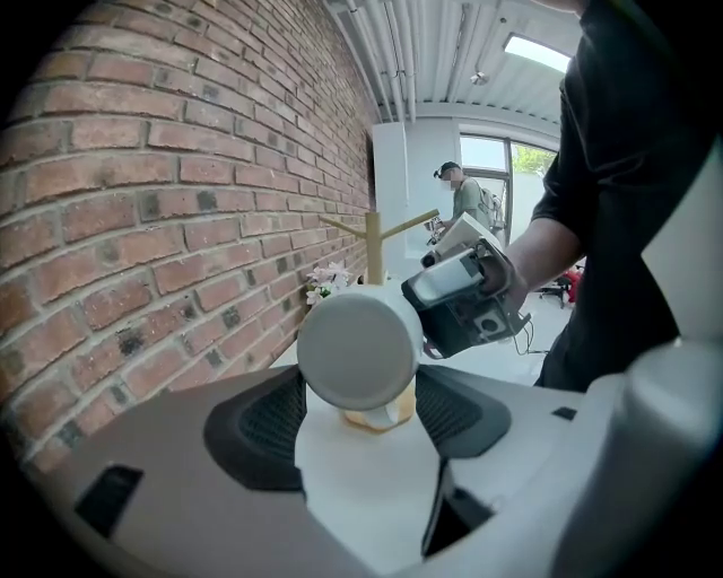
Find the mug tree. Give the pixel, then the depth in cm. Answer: (373, 243), 20.4 cm
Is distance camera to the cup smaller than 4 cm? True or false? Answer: False
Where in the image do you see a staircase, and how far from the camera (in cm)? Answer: I can't tell, because I don't see any staircase.
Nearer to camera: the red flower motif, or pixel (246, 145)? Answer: I can't find the red flower motif in this picture.
